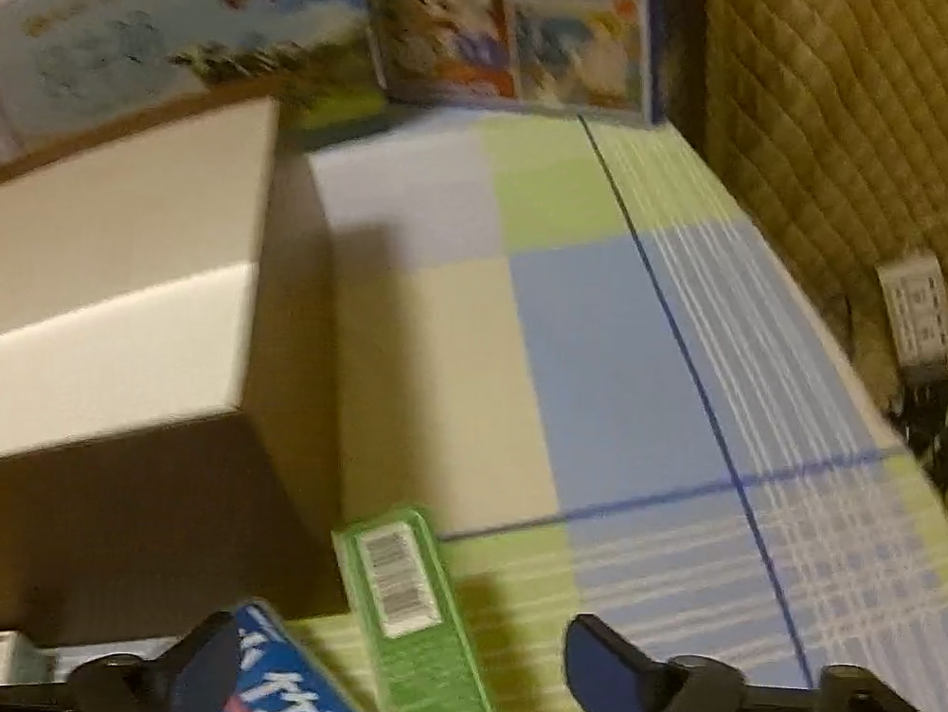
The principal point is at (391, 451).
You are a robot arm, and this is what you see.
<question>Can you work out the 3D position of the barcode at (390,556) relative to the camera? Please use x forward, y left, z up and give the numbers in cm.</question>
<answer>[21.9, 0.4, -3.0]</answer>
